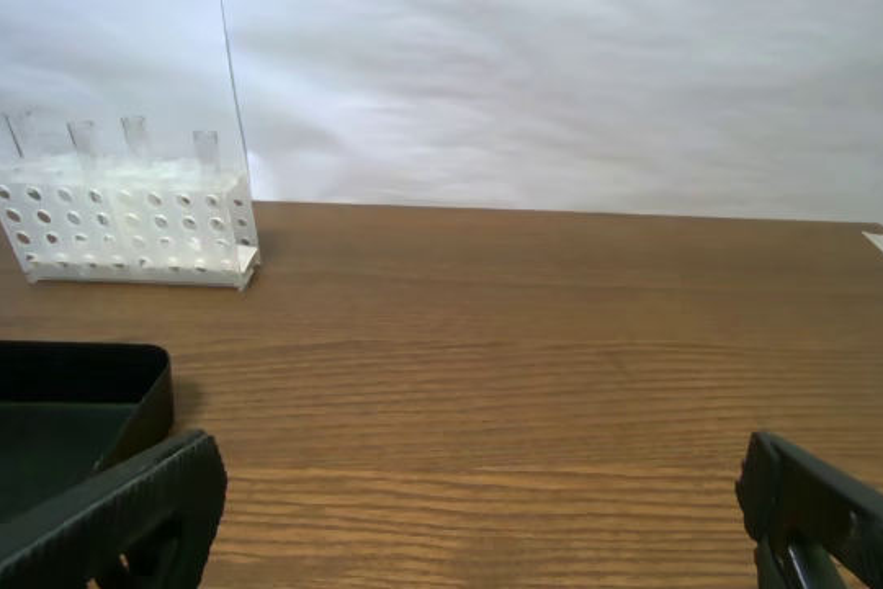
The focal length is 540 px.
What side-to-side motion aligns the claw with the white perforated rack seen at (120, 220)?
[A] 30.7 centimeters to the right
[B] 30.7 centimeters to the left

[B] 30.7 centimeters to the left

What side-to-side motion aligns the claw with the black tray seen at (66, 403)?
[A] 26.7 centimeters to the left
[B] 26.7 centimeters to the right

[A] 26.7 centimeters to the left

How far must I push the gripper forward so the fingertips line up with the black tray seen at (66, 403)?
[A] 15.2 centimeters
[B] 70.2 centimeters
[C] 32.7 centimeters
[D] 150.9 centimeters

[A] 15.2 centimeters

From the tips of the fingers, how far forward along the approach axis is the white perforated rack seen at (120, 220)?
[A] 61.4 centimeters
[B] 29.9 centimeters
[C] 42.8 centimeters
[D] 88.0 centimeters

[B] 29.9 centimeters

